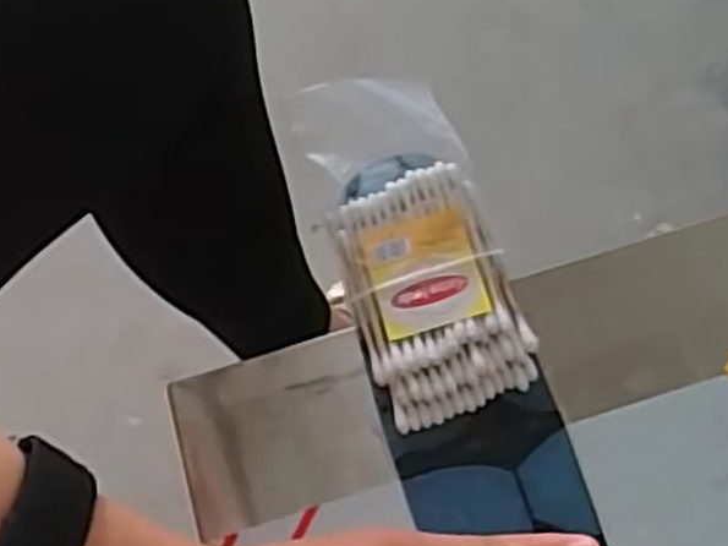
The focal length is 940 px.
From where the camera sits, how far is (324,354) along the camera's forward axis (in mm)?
351

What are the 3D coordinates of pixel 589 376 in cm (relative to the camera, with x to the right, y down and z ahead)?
(8.3, 3.8, 34.4)

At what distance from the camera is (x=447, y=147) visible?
1.202 ft

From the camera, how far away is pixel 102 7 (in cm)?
38.1

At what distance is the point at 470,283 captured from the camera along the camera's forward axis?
0.342 metres

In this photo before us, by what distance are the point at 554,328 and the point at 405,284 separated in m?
0.058

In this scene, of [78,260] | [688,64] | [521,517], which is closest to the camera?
[521,517]

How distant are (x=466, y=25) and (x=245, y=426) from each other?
653 millimetres

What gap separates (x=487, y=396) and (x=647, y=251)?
0.279 ft

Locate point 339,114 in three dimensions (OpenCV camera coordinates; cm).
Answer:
(-1.0, -6.4, 37.6)

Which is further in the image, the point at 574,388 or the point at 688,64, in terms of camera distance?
the point at 688,64

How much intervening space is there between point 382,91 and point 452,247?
2.98 inches

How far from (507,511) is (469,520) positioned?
0.045 feet

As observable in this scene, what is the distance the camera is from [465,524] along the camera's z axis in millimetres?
327

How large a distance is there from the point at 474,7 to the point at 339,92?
0.562m

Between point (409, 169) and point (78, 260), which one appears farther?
point (78, 260)

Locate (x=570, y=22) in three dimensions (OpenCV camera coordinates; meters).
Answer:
(0.198, -0.239, 0.884)

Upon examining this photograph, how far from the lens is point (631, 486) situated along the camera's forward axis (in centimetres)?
32.9

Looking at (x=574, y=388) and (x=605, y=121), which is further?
(x=605, y=121)

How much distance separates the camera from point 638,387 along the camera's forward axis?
34.1 centimetres

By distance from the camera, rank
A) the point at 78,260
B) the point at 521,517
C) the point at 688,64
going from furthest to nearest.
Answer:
the point at 688,64 > the point at 78,260 > the point at 521,517

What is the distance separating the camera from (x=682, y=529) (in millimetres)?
324

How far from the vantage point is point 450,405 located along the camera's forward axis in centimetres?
33.8
